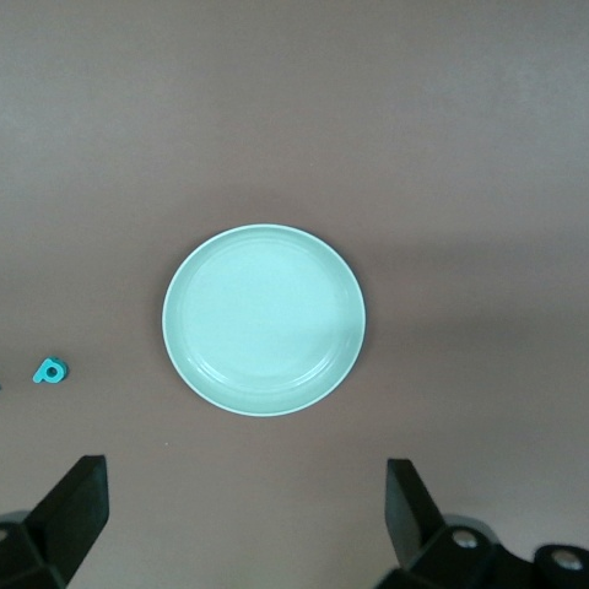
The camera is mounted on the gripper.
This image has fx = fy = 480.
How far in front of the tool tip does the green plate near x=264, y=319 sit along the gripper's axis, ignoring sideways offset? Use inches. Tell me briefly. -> Looks like 12.9 inches.
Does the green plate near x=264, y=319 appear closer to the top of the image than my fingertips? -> Yes.
